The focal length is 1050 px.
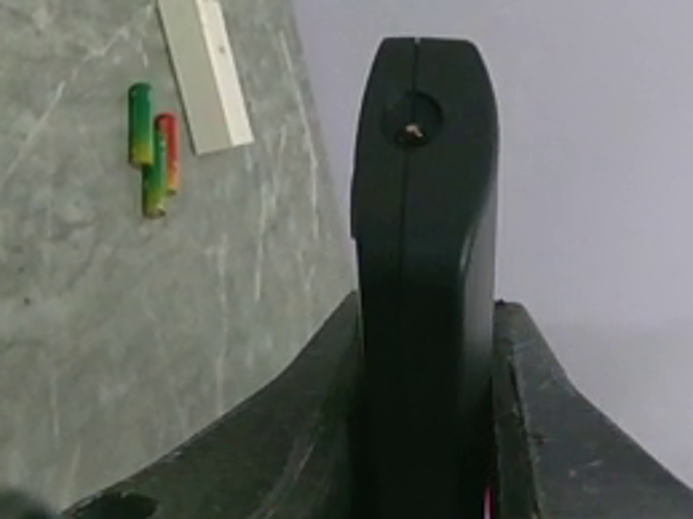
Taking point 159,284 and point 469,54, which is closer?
point 469,54

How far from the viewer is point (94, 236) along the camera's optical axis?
1.564ft

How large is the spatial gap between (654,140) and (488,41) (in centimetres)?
14.8

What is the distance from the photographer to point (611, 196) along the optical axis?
78.3cm

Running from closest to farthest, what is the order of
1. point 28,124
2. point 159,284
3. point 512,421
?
point 512,421 → point 28,124 → point 159,284

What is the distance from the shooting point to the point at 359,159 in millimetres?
96

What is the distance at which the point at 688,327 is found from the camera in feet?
2.563

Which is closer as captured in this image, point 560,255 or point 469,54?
point 469,54

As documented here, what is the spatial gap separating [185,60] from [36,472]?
25.0 cm

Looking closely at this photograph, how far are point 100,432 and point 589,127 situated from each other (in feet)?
1.530

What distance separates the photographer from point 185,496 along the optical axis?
0.268 ft

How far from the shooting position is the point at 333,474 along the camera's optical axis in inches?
3.45

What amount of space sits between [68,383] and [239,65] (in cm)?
29.3

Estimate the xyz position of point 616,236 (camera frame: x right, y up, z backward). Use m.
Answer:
(0.207, 0.017, -0.787)

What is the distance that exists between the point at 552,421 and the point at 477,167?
25 mm

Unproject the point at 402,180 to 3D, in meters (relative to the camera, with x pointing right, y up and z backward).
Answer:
(0.005, 0.007, -0.095)

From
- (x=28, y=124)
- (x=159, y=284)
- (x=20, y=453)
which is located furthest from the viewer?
(x=159, y=284)

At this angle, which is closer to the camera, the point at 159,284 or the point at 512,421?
the point at 512,421

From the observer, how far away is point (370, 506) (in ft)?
0.358

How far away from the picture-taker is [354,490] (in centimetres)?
9.9

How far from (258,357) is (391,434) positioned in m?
0.513

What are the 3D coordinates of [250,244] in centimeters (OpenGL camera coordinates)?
(-5.5, 0.9, -63.6)

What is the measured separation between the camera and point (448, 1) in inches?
31.41
